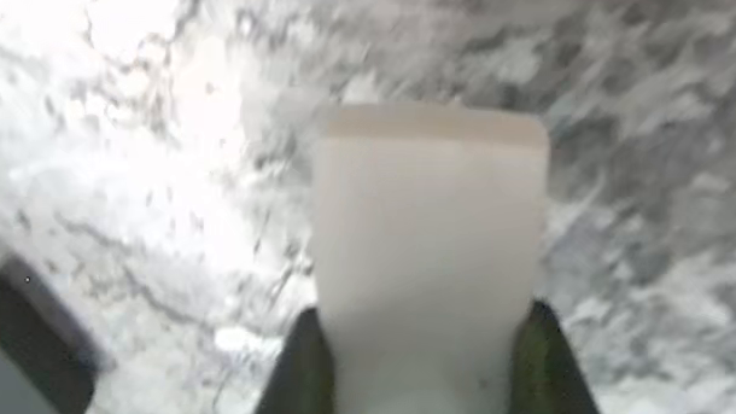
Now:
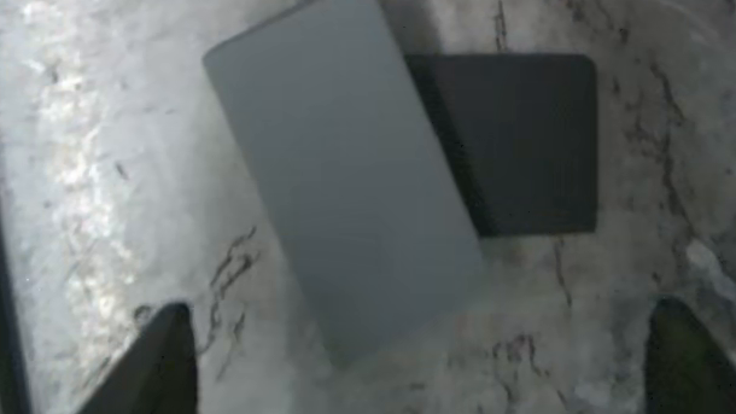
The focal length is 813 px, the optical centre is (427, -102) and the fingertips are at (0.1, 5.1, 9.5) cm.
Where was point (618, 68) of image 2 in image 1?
[41, 250]
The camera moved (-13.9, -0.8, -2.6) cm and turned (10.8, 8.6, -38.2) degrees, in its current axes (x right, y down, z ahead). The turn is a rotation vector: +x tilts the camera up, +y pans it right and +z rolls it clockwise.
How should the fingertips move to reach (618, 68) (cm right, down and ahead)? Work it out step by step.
In image 1: (41, 250)
Lens distortion: small
Without the rotation = (41, 250) rotated by (-10.8, -8.6, 38.2) degrees = (-373, 54)
Parallax in x = -373 - 618 = -991 px
Pixels from centre = -373 - 427 = -800 px
Depth = (focal length * move right - pixels from centre * move ahead) / parallax = (813 * (-13.9) - (-800) * (-2.6)) / (-991) = (-11300.7 - 2080) / (-991) = -13380.7 / (-991) = 13.5 cm
Right of the camera ≈ 3.2 cm
Down from the camera ≈ 2.6 cm
Offset = (right, down, depth) - fingertips = (3.2, 2.6, 13.5) - (0.1, 5.1, 9.5) = (3.1, -2.5, 4.0) cm
Is that point where the fingertips would close? no
